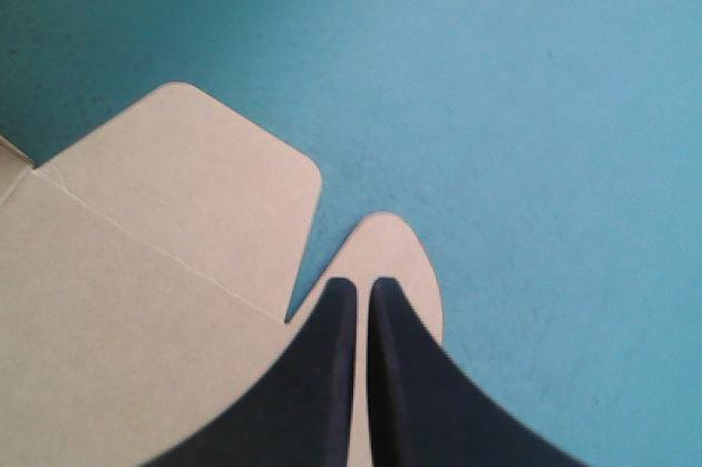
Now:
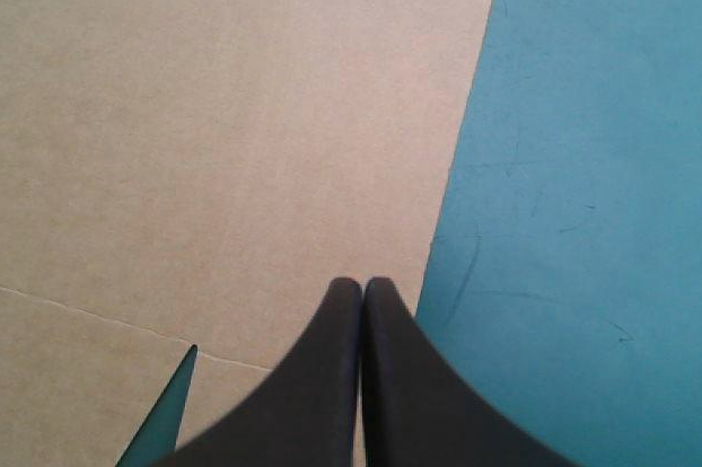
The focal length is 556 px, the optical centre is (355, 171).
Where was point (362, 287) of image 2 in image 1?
on the gripper
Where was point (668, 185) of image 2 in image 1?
out of view
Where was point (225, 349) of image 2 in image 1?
out of view
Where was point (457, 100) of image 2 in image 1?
out of view
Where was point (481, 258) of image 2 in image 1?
out of view
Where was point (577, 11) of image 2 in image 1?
out of view
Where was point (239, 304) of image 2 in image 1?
out of view
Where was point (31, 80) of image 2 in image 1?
out of view
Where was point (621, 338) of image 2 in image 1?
out of view
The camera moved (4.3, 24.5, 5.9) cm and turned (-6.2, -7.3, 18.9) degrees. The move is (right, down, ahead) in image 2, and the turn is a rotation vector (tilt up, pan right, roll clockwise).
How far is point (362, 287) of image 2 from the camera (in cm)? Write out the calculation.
In image 1: it moves with the camera, so can't triangulate
Depth ≈ 25.9 cm
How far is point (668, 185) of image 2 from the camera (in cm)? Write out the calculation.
In image 1: out of view, so can't triangulate
Depth ≈ 27.5 cm
